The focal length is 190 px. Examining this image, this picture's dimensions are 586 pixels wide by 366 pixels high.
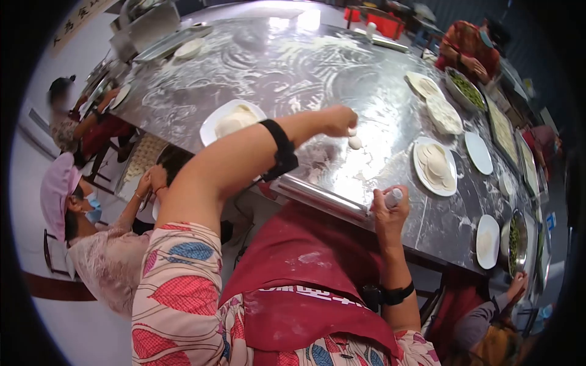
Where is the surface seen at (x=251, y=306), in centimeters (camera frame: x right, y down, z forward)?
(-6.2, 16.3, 21.8)

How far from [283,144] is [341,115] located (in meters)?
0.138

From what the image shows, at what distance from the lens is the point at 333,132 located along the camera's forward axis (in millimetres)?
328

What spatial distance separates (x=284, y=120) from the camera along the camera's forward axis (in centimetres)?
26.2

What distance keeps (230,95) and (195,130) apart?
16.3 cm

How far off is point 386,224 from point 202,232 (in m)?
0.298

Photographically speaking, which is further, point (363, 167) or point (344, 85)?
point (344, 85)

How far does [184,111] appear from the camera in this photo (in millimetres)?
509

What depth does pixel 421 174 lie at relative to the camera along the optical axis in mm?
425

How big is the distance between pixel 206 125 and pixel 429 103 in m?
0.711

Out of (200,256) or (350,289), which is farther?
(350,289)

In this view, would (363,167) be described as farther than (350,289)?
Yes

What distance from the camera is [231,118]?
458 millimetres

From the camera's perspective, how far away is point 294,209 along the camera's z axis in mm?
475

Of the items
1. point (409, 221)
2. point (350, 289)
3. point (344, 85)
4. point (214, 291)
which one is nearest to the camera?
point (214, 291)

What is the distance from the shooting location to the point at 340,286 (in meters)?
0.324

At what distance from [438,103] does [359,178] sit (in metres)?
0.467

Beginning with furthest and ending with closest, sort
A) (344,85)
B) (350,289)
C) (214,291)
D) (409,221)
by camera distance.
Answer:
(344,85) → (409,221) → (350,289) → (214,291)

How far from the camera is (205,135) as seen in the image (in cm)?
44.8

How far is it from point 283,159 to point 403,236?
340 millimetres

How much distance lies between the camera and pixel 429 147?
0.447 meters

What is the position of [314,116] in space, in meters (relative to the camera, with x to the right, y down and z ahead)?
(0.029, -0.114, 0.279)

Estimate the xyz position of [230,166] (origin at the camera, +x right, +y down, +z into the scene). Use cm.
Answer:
(-7.3, -2.4, 19.7)
